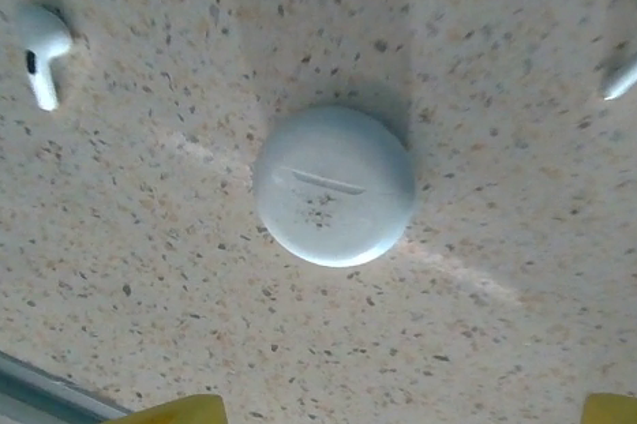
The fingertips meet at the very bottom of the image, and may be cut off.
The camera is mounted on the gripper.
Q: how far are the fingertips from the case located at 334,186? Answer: 3.0 inches
